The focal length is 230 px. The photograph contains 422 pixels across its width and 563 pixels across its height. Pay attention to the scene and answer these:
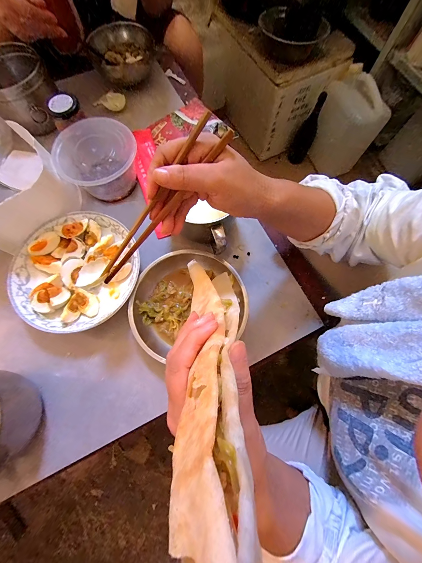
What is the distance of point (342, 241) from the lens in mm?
328

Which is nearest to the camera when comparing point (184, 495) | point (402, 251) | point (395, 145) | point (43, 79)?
point (184, 495)

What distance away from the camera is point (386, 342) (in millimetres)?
245

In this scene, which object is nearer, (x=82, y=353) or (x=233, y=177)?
(x=233, y=177)

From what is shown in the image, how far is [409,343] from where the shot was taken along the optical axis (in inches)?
8.81

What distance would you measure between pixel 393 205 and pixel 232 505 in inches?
13.54

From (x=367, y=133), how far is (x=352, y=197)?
82.8 cm

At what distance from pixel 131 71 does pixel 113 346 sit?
611mm

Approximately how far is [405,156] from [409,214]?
959mm

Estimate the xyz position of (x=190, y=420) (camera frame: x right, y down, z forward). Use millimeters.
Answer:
(-11, 76, 125)

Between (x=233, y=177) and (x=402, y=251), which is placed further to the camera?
(x=402, y=251)

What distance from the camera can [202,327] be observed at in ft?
0.603

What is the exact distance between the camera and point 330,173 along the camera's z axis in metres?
1.091

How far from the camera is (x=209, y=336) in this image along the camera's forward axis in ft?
0.598

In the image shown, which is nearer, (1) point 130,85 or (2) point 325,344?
(2) point 325,344

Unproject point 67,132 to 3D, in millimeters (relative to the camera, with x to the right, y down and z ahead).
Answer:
(-261, -270, 419)

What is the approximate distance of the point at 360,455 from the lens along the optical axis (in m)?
0.257

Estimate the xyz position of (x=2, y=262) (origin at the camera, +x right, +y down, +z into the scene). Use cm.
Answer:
(-40.0, -3.6, 44.2)

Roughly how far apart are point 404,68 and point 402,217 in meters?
0.869

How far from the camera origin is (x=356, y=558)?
0.720 feet

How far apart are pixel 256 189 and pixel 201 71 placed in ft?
2.429

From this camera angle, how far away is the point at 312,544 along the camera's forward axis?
22.0cm

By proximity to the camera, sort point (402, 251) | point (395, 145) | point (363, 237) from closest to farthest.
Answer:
1. point (402, 251)
2. point (363, 237)
3. point (395, 145)
